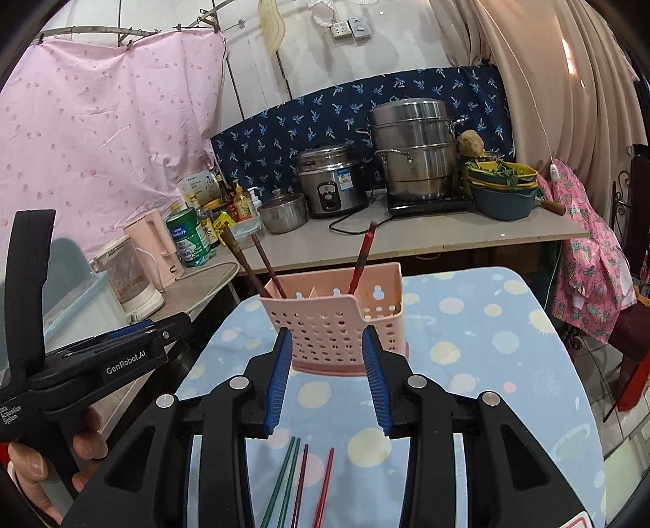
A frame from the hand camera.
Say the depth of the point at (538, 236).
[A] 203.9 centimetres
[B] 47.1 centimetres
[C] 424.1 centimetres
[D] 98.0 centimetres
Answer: [B]
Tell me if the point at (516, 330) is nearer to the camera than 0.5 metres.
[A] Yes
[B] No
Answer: [A]
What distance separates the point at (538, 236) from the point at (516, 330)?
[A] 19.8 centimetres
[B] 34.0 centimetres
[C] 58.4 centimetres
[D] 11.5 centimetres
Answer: [B]
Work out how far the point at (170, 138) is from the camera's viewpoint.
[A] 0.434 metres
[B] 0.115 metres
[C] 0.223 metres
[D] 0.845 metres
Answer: [D]
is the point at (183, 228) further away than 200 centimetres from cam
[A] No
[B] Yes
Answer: [A]
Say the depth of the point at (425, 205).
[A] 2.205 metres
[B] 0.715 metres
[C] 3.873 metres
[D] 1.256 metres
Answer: [B]
